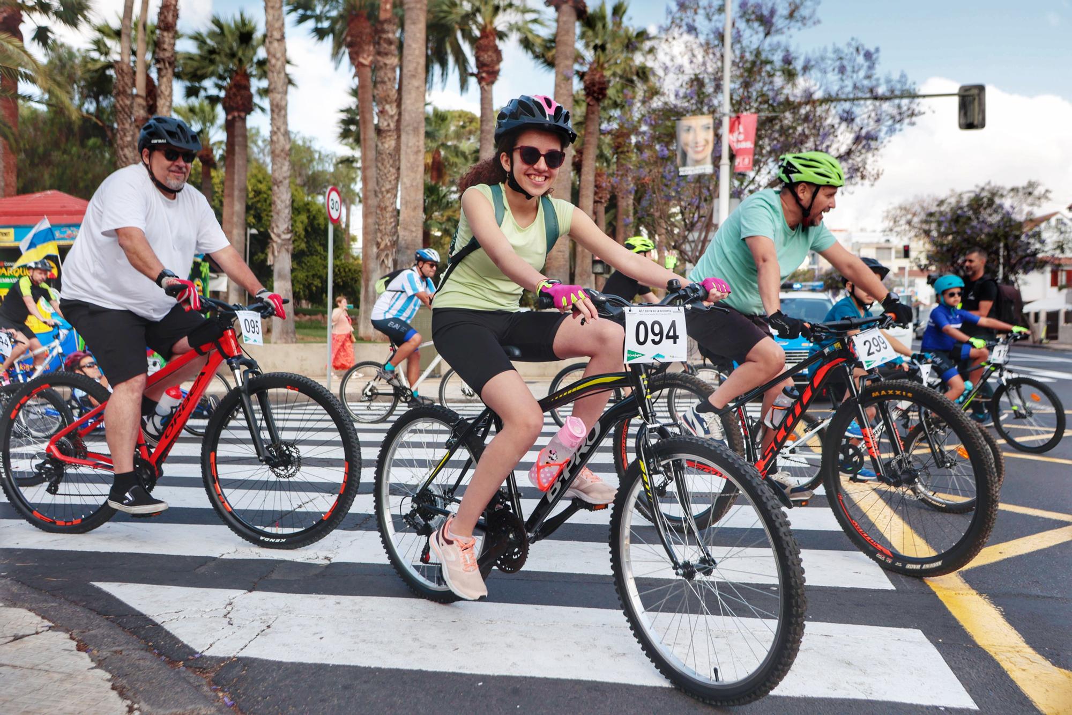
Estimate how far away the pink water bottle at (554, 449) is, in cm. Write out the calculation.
Opposite edges: (581, 419), (533, 485)
True size ≈ 29.9 cm
Size in the image = √((581 - 533)² + (485 - 419)²) = 82 px
Focal length ≈ 830 px
Distance from the camera = focal length · true size / size in the image = 830 · 29.9 / 82 = 302.6 cm
